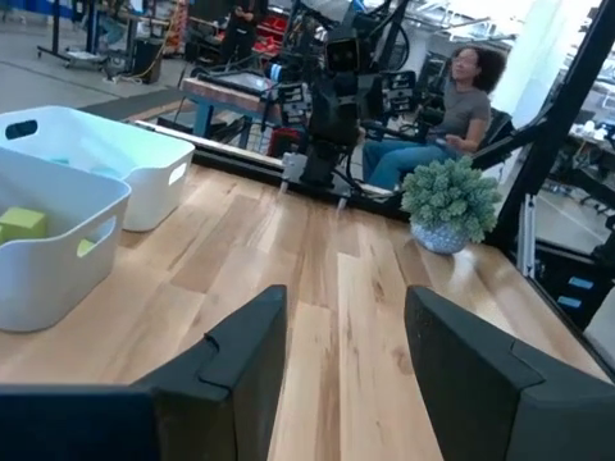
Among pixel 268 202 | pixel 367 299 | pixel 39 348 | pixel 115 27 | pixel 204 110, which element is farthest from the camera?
pixel 115 27

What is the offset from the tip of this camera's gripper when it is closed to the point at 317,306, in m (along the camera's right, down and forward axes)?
(-0.002, 0.060, 0.326)

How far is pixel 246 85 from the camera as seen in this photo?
192.3 centimetres

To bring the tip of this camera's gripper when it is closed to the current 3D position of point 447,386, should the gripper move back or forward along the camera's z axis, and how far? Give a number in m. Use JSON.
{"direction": "back", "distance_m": 0.028}

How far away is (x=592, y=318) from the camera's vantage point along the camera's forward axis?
81.6cm

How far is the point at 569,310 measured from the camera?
0.811 metres

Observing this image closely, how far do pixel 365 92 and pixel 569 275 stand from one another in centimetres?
57.2

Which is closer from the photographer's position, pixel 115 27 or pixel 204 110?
pixel 204 110

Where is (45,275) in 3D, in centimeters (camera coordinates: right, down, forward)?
(-17.9, 3.1, 28.5)

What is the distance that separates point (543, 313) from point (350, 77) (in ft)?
1.376

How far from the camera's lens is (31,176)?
38.8 centimetres

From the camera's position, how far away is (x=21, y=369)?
0.899 ft

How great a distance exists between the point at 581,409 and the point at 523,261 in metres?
0.731

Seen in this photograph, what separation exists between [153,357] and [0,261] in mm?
120

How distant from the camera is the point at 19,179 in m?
0.391

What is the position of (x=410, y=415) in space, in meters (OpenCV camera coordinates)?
(0.082, 0.148, 0.328)

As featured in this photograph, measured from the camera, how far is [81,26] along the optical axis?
207.00 inches

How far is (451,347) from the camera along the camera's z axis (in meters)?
0.080

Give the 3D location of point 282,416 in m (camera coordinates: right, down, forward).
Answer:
(-0.018, 0.133, 0.294)

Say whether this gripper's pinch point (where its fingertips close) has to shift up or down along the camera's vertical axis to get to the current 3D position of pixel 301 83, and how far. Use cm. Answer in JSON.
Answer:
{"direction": "up", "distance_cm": 22.3}

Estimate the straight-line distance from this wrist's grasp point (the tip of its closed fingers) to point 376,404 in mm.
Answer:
254

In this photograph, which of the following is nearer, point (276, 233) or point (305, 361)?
point (305, 361)

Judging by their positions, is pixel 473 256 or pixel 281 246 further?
pixel 473 256

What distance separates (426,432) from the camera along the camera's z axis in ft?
1.037

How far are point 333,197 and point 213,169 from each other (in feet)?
0.728

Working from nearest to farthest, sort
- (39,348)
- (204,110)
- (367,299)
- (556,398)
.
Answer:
(556,398), (39,348), (367,299), (204,110)

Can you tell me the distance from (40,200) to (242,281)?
0.681 ft
